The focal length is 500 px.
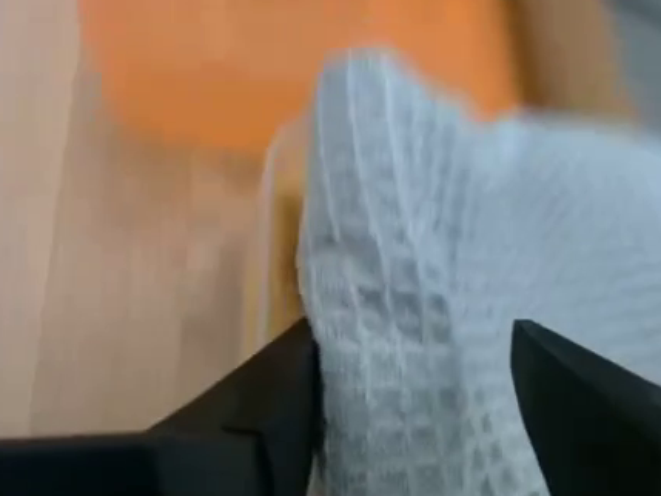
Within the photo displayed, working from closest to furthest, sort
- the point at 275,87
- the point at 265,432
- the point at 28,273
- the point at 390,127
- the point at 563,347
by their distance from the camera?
the point at 265,432
the point at 563,347
the point at 390,127
the point at 28,273
the point at 275,87

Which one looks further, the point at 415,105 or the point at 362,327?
the point at 415,105

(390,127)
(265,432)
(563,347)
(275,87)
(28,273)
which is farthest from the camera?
(275,87)

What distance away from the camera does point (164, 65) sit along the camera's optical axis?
0.237 meters

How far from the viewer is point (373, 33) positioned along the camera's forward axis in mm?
299

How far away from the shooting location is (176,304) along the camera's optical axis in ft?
0.678

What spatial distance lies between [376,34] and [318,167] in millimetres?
220

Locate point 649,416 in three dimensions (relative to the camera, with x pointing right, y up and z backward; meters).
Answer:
(0.041, -0.022, -0.061)

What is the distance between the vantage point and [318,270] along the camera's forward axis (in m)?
0.102

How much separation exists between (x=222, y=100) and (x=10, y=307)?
12.4 cm

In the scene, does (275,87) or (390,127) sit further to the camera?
(275,87)

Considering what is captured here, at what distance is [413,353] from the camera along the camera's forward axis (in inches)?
3.92

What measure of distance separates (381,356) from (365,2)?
269 mm

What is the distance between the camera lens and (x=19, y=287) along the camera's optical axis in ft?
0.617

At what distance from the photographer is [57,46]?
0.729ft

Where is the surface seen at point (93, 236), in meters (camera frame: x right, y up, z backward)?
(-0.091, 0.004, -0.203)

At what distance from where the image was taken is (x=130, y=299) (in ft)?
0.657

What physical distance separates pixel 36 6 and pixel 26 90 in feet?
0.135

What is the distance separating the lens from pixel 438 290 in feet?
0.343

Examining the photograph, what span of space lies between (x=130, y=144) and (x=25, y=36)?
6.0 cm

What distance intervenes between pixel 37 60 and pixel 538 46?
10.68 inches

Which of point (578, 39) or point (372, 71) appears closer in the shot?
point (372, 71)

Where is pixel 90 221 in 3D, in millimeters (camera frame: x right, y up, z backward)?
(-93, 10, -204)
